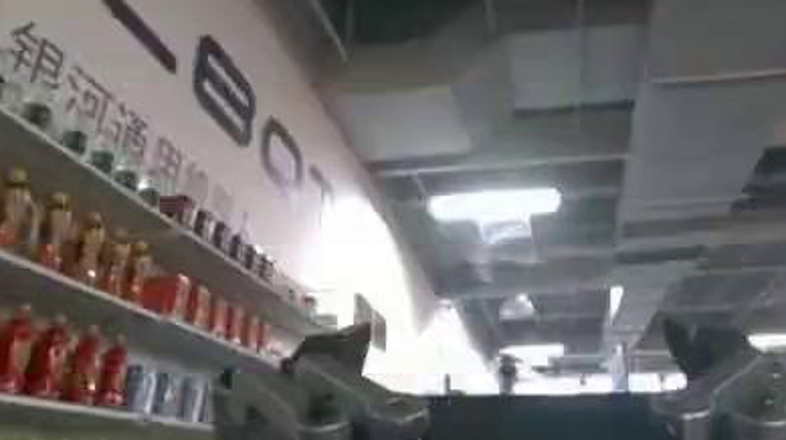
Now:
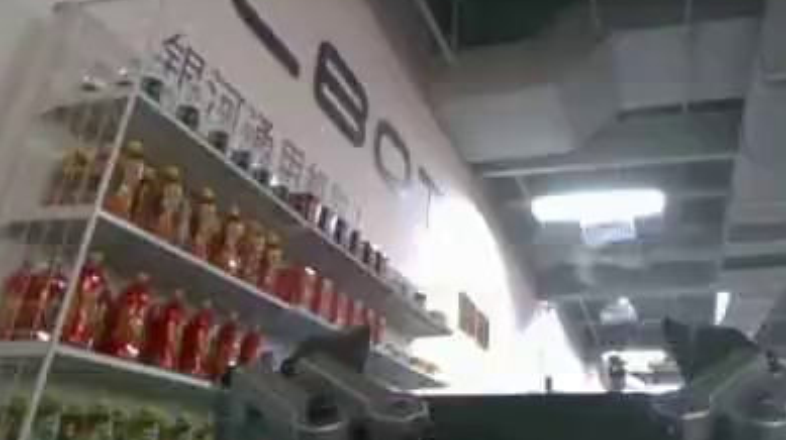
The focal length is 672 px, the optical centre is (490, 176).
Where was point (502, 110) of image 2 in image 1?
[396, 109]
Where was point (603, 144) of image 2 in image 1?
[501, 144]
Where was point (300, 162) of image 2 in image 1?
[177, 162]
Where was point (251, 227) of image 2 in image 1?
[114, 233]
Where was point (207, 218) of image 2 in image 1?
[60, 225]
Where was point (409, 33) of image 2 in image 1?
[300, 28]
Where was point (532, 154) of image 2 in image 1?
[431, 153]
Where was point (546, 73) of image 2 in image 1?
[441, 73]
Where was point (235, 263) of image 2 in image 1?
[95, 273]
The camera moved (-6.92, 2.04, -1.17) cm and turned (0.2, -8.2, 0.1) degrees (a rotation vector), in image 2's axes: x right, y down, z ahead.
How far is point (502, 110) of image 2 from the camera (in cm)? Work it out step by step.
Same point in image 1: (396, 109)
Lens distortion: small
Without the rotation = (396, 109) rotated by (-0.2, 8.2, -0.1) degrees = (493, 112)
Parallax in x = 493 − 502 = -9 px, too small to triangulate
Depth ≈ 515.5 cm
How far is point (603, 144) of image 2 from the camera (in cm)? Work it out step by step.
Same point in image 1: (501, 144)
Lens distortion: small
Without the rotation = (501, 144) rotated by (-0.2, 8.2, -0.1) degrees = (598, 146)
Parallax in x = 598 − 603 = -5 px, too small to triangulate
Depth ≈ 597.1 cm
